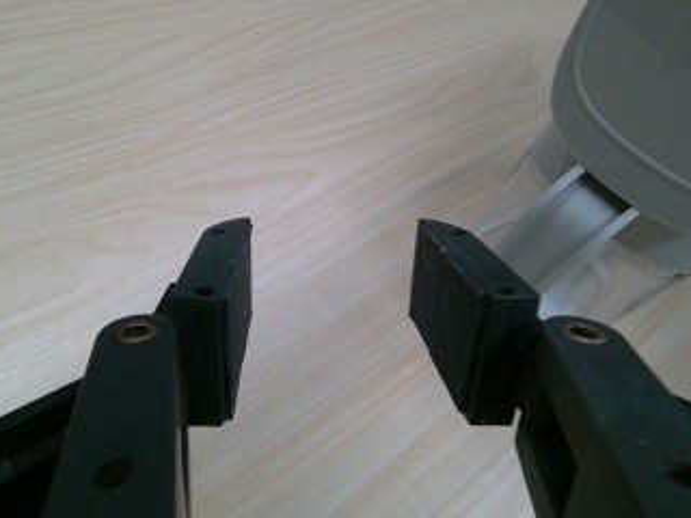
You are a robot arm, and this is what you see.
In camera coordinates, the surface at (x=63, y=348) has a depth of 16 centimetres.
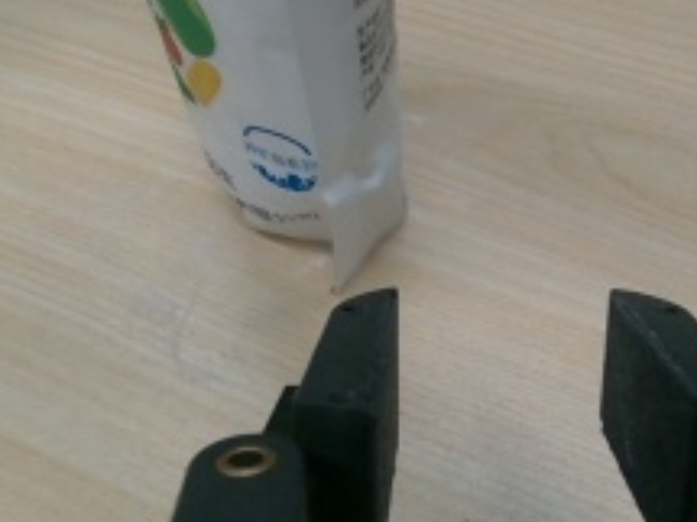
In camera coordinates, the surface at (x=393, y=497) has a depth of 14 centimetres.
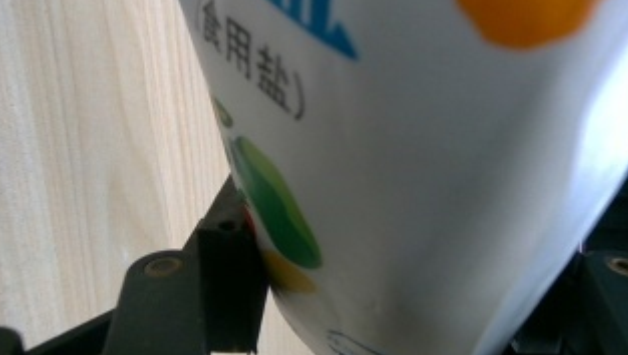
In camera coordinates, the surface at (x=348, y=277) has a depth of 7 centimetres.
